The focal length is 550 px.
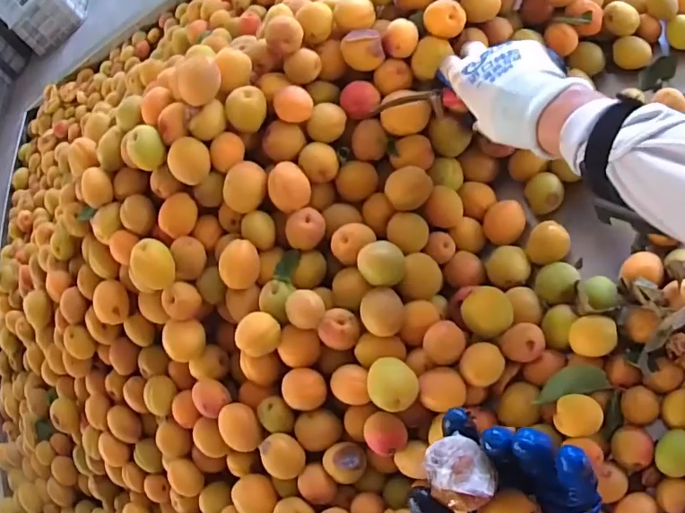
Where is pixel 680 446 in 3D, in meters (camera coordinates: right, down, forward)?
(0.251, 0.164, 0.361)

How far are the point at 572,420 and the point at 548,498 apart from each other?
11.8cm

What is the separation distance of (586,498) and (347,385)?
0.764 feet

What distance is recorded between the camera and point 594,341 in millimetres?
416

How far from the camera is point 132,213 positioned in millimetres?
548

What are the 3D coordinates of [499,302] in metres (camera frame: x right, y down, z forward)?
(0.132, 0.040, 0.457)

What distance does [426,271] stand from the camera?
19.65 inches

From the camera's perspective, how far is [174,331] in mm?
522

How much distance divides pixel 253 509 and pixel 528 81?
0.46 m

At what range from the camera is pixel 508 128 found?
0.41m

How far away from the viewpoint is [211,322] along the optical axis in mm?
570

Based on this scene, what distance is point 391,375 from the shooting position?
43.5 cm

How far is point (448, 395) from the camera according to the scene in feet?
1.45

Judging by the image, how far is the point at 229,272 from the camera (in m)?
0.50

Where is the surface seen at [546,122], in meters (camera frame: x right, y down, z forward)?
(0.151, -0.100, 0.385)
